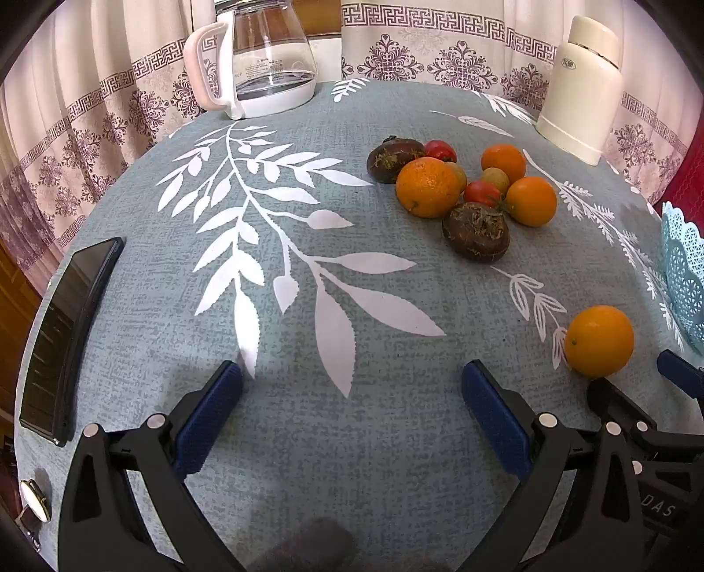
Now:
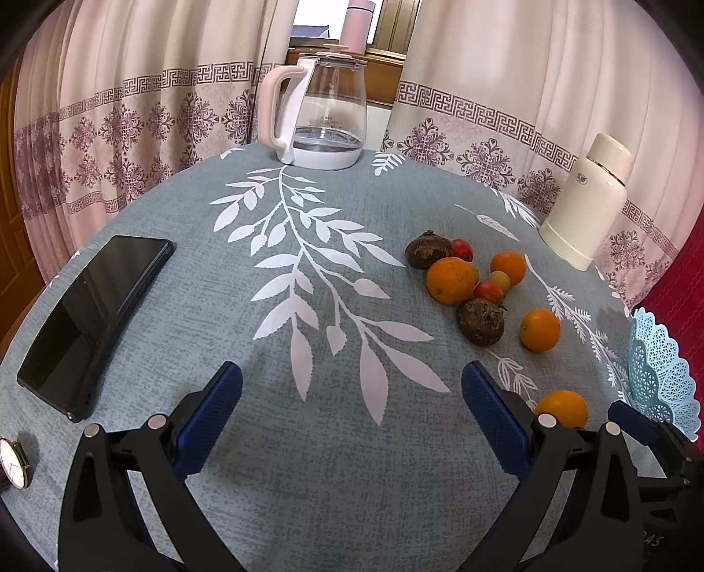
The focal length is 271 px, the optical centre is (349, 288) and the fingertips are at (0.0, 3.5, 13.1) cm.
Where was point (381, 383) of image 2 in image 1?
[344, 339]
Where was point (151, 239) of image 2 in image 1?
[103, 242]
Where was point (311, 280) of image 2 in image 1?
[257, 228]
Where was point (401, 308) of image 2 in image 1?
[369, 234]
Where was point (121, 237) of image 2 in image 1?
[80, 252]
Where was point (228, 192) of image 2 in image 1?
[174, 166]
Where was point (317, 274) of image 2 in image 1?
[264, 219]
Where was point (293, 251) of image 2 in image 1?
[238, 202]
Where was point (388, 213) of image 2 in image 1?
[348, 134]
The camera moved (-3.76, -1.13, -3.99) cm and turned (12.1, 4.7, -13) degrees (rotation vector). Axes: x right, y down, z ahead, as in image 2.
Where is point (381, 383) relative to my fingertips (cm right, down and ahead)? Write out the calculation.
Same point in image 1: (344, 339)
Lens distortion: small
Corrected for the turn = (344, 339) rotated by (-12.1, -4.7, 13) degrees = (302, 396)
Parallax in x = 302 − 381 = -79 px
Pixels from centre = 302 − 349 = -47 px
Depth = (focal length × move right − pixels from centre × move ahead) ÷ parallax = (271 × (-3.76) − (-47) × (-3.99)) ÷ (-79) = (-1018.96 − 187.53) ÷ (-79) = -1206.49 ÷ (-79) = 15.3 cm
Right of the camera ≈ 1.9 cm
Down from the camera ≈ 5.6 cm
Offset = (right, down, depth) − fingertips = (1.9, 5.6, 15.3) − (0.0, 3.5, 13.1) = (1.9, 2.1, 2.2) cm
Is that point where the fingertips would close? no
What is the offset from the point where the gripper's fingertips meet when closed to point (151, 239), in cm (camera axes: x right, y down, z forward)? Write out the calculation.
Same point in image 1: (103, 242)
Lens distortion: too large to triangulate
Depth ≈ 18.6 cm
Right of the camera ≈ -17.1 cm
Down from the camera ≈ -4.2 cm
Offset = (right, down, depth) − fingertips = (-17.1, -4.2, 18.6) − (0.0, 3.5, 13.1) = (-17.1, -7.7, 5.5) cm
Is that point where the fingertips would close? no
